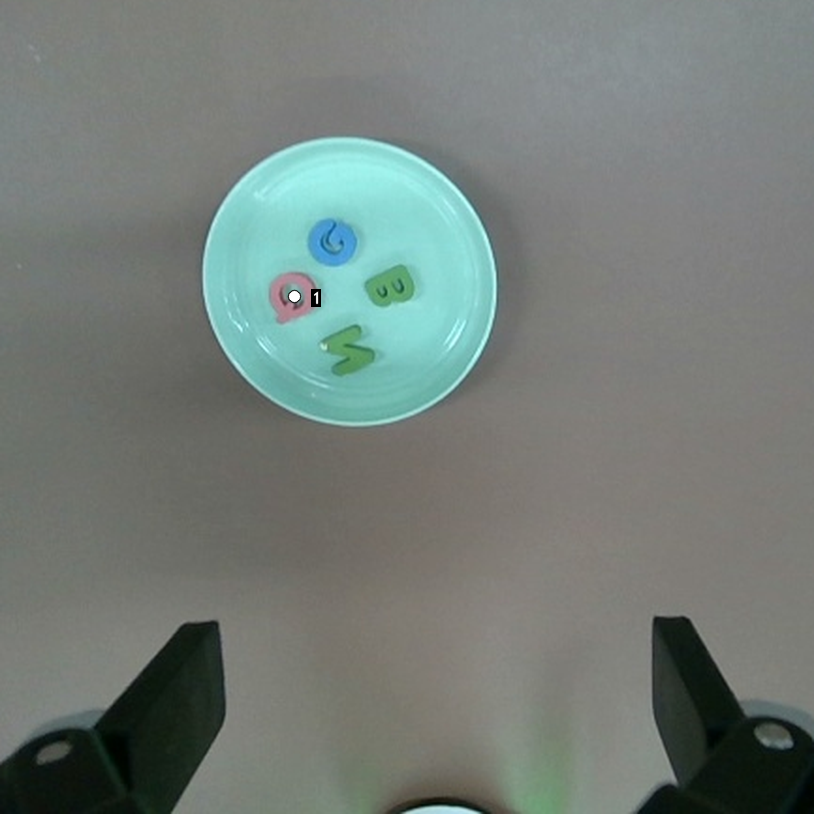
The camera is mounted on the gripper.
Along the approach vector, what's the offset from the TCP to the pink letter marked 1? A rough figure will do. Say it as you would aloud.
three hundred sixty millimetres
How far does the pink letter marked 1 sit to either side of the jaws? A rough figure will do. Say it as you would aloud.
left: one hundred twenty-one millimetres
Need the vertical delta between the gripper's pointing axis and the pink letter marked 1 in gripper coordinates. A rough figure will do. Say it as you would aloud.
up: sixty-eight millimetres
